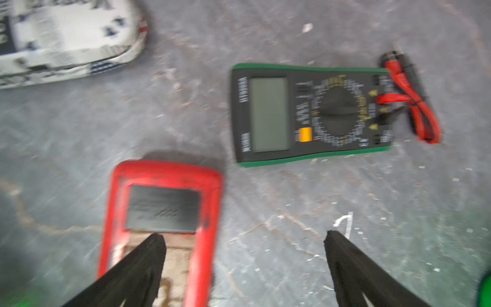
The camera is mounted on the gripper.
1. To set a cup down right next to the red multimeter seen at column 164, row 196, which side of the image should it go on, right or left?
Left
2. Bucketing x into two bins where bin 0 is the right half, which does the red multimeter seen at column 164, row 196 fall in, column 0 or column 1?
Column 1
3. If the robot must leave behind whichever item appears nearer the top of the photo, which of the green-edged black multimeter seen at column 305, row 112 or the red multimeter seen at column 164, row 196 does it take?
The red multimeter
